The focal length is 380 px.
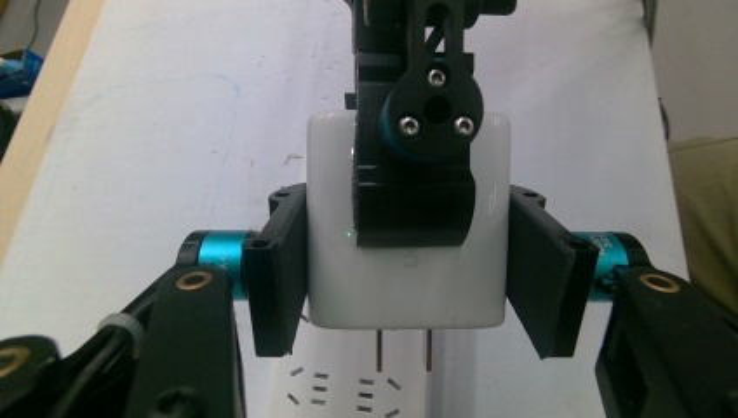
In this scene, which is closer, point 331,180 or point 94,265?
point 331,180

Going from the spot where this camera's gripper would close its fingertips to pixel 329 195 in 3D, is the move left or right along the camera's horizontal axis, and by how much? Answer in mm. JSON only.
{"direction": "left", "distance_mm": 19}

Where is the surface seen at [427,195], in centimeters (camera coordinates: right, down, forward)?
(1.3, -0.3, 8.7)

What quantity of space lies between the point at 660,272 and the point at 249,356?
22.9cm

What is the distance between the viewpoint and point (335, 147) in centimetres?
9.4

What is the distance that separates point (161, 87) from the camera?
1.127ft

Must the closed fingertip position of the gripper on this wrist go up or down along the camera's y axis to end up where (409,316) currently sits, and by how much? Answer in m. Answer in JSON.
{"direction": "down", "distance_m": 0.019}

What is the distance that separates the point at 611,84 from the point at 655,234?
0.326ft

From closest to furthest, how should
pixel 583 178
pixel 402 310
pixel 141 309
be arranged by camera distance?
pixel 141 309
pixel 402 310
pixel 583 178

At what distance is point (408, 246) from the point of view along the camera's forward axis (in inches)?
3.65

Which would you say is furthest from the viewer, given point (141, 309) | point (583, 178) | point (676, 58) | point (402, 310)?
point (676, 58)

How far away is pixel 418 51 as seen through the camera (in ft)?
0.275

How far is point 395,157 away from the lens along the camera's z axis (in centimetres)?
8.6

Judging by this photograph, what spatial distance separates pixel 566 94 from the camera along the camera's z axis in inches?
9.65

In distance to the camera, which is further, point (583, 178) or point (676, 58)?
point (676, 58)

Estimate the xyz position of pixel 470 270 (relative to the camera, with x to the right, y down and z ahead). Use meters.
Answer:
(0.025, 0.015, 0.094)

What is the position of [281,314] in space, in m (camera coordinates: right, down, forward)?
(-0.019, 0.022, 0.079)

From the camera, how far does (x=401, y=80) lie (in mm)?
79

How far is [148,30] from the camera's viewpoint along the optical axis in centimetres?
37.5

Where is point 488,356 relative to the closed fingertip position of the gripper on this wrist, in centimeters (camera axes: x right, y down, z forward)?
(5.6, 7.4, 9.5)

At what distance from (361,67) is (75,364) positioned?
0.080 m

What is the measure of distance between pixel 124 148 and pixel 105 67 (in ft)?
0.360

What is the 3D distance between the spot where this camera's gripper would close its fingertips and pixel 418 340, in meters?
0.101

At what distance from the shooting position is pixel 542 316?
8.2 centimetres

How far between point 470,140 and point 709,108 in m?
1.092

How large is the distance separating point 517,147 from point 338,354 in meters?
0.167

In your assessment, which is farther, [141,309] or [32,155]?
[32,155]
